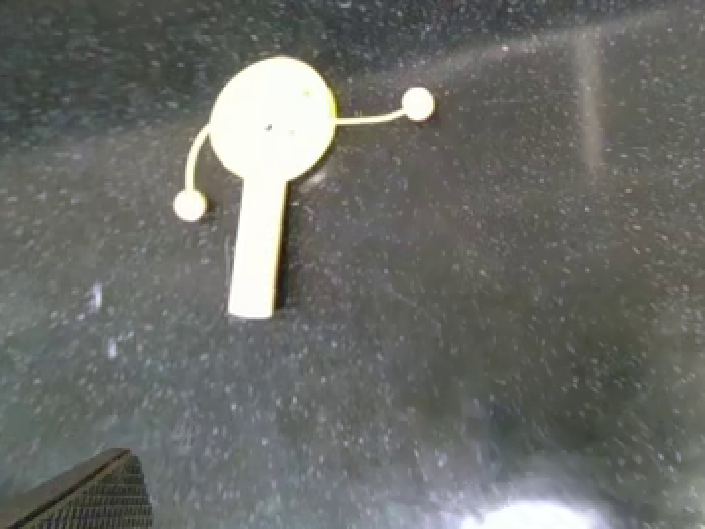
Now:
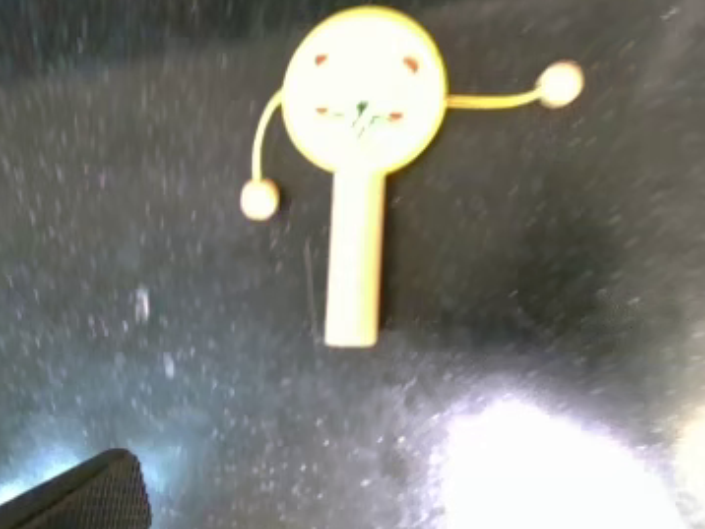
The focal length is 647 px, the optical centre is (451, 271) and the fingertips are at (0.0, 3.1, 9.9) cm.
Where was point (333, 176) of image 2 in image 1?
[244, 180]
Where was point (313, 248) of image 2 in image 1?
[231, 243]
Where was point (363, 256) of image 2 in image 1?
[261, 240]
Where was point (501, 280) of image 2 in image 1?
[375, 261]
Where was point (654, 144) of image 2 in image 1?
[494, 146]
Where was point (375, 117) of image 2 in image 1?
[277, 134]
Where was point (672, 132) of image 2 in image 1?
[507, 136]
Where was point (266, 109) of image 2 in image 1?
[199, 136]
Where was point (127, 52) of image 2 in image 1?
[101, 100]
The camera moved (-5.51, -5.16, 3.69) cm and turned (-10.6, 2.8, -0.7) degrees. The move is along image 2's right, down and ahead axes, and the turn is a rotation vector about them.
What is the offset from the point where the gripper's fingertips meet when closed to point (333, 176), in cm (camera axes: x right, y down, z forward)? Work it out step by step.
Same point in image 1: (244, 180)
Lens distortion: small
Without the rotation = (244, 180) rotated by (10.6, -2.8, 0.7) degrees = (200, 47)
Shift in x = 200 - 333 = -133 px
Pixels from centre = 200 - 451 = -251 px
Depth = (focal length × move right - pixels from centre × move ahead) / shift = (647 × (-5.51) - (-251) × 3.69) / (-133) = (-3564.97 - (-926.19)) / (-133) = -2638.78 / (-133) = 19.8 cm
Right of the camera = (x - centre x) × depth / focal length = (333 - 451) × 19.8 / 647 = -3.6 cm
Down from the camera = (y - centre y) × depth / focal length = (176 - 271) × 19.8 / 647 = -2.9 cm
Offset = (right, down, depth) - fingertips = (-3.6, -2.9, 19.8) - (0.0, 3.1, 9.9) = (-3.6, -6.0, 9.9) cm
Is that point where the fingertips would close? no
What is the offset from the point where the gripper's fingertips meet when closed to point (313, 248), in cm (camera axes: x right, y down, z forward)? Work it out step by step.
Same point in image 1: (231, 243)
Lens distortion: small
Without the rotation = (231, 243) rotated by (10.6, -2.8, 0.7) degrees = (190, 116)
Shift in y = 116 - 248 = -132 px
Pixels from centre = 116 - 271 = -155 px
Depth = (focal length × move down - pixels from centre × move ahead) / shift = (647 × (-5.16) - (-155) × 3.69) / (-132) = (-3338.52 - (-571.95)) / (-132) = -2766.57 / (-132) = 21.0 cm
Right of the camera = (x - centre x) × depth / focal length = (313 - 451) × 21.0 / 647 = -4.5 cm
Down from the camera = (y - centre y) × depth / focal length = (248 - 271) × 21.0 / 647 = -0.7 cm
Offset = (right, down, depth) - fingertips = (-4.5, -0.7, 21.0) - (0.0, 3.1, 9.9) = (-4.5, -3.8, 11.1) cm
Is that point where the fingertips would close? no
